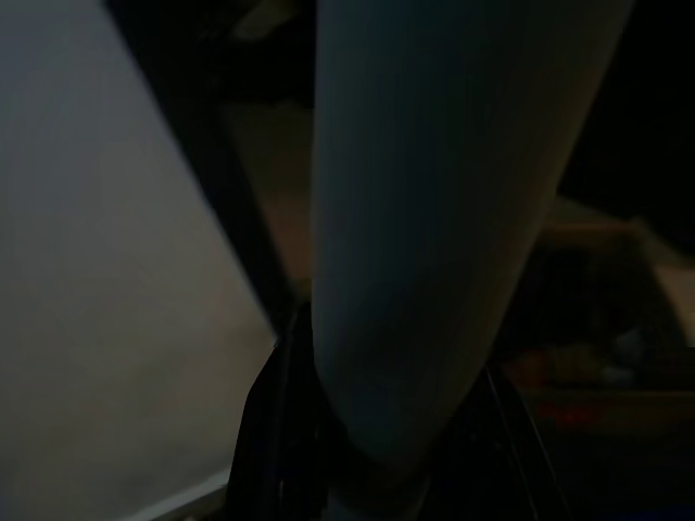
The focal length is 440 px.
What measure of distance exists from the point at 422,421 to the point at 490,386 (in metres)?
0.013

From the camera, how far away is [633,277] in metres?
0.818

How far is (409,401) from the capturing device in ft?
0.209

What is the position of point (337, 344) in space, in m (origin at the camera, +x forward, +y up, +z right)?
(0.063, -0.012, -0.002)

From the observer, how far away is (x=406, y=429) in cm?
6.7

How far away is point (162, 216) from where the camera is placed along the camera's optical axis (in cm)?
30.6

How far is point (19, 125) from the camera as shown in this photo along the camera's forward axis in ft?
0.768

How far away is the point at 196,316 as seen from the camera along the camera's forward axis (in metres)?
0.387

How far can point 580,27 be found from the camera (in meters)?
0.042

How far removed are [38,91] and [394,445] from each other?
0.258m

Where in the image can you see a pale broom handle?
(434, 216)

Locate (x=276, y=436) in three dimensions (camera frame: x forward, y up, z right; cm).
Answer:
(6.2, -2.5, -1.1)

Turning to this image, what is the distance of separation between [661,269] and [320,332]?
3.534 feet

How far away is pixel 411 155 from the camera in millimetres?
50

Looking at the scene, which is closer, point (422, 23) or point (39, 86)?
point (422, 23)

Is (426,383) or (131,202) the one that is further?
(131,202)

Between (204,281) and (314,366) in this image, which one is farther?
(204,281)

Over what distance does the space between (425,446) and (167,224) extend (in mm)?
285
